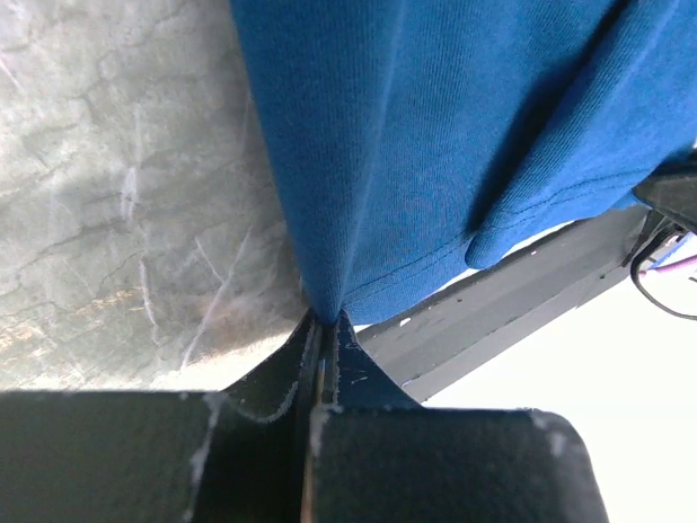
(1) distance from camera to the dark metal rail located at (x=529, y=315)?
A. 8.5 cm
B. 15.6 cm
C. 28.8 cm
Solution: C. 28.8 cm
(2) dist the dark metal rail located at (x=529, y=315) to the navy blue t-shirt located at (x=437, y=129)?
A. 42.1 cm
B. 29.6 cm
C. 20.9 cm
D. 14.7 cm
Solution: C. 20.9 cm
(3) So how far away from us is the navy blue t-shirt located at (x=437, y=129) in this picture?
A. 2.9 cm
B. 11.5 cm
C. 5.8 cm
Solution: B. 11.5 cm
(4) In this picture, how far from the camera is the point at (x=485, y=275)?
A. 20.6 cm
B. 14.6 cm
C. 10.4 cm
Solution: A. 20.6 cm
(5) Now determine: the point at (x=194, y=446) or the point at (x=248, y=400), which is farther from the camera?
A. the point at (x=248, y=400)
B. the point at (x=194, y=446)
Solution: A. the point at (x=248, y=400)
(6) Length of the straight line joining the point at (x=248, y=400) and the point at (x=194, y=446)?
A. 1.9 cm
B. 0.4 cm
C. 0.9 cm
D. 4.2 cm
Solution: D. 4.2 cm
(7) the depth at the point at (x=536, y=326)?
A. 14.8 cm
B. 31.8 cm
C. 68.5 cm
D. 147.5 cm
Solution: B. 31.8 cm
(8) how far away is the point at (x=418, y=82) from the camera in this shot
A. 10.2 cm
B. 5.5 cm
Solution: A. 10.2 cm
